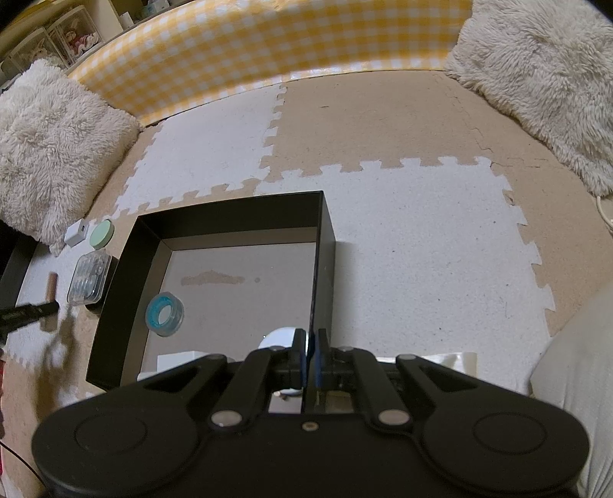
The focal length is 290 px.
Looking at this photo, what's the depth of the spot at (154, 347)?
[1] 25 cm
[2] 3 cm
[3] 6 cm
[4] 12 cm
1
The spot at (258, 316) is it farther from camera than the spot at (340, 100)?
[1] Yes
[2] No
2
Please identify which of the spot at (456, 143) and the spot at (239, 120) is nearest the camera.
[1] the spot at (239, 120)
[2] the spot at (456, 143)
2
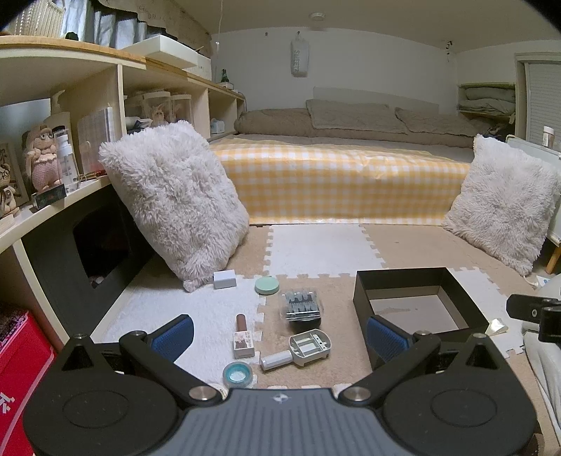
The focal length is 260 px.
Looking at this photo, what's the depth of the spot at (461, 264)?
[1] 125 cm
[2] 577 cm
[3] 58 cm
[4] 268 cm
3
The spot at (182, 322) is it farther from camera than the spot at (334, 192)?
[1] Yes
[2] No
2
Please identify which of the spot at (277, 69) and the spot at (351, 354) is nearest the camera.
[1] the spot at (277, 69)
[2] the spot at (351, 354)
2
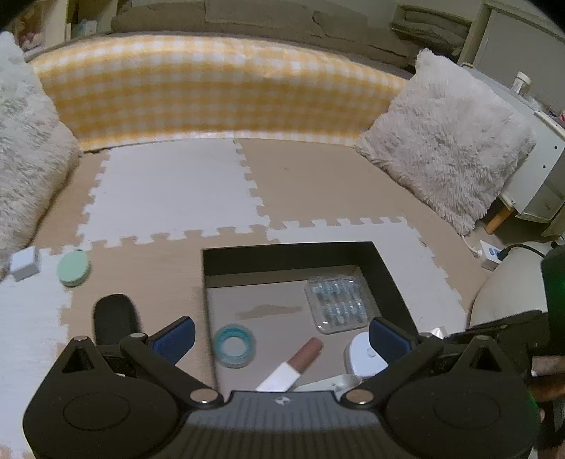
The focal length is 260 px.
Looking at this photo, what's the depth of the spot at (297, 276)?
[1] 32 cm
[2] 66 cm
1
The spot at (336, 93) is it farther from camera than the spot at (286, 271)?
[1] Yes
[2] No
1
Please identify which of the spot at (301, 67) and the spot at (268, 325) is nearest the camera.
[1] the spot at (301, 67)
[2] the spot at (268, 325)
2
